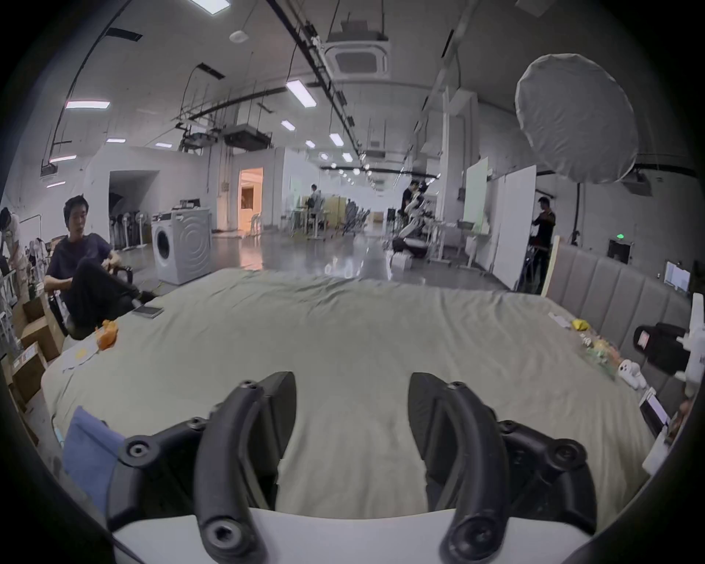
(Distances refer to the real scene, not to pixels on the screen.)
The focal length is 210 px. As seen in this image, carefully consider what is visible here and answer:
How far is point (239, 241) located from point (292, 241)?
4.952 feet

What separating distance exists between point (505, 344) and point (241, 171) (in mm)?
8277

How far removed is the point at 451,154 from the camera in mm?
4821

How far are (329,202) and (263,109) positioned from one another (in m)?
4.165

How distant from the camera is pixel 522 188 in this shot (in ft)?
6.912

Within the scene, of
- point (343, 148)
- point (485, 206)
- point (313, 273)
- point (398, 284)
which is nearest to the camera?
point (398, 284)

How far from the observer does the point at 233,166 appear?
6.006 m

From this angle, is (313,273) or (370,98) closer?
(313,273)

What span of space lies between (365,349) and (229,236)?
6506 mm

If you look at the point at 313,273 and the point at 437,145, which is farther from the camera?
the point at 437,145

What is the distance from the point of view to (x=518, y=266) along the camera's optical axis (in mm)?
2266

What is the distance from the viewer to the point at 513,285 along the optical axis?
7.750 ft

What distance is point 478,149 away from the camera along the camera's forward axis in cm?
462.0

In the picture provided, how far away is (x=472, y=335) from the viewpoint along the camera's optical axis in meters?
0.576

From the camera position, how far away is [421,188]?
3.845 meters

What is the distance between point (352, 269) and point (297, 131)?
648.7 centimetres

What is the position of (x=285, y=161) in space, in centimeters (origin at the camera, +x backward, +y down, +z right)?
(-610.1, -412.6, -226.9)

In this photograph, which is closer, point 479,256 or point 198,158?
point 479,256

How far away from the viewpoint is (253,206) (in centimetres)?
661.0

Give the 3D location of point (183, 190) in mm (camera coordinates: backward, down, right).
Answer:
(-4922, -3023, -5558)

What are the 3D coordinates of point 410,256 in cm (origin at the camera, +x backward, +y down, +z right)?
(-318.9, -40.5, 90.2)

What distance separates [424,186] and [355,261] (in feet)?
7.178

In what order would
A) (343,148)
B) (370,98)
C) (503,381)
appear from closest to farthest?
(503,381)
(370,98)
(343,148)
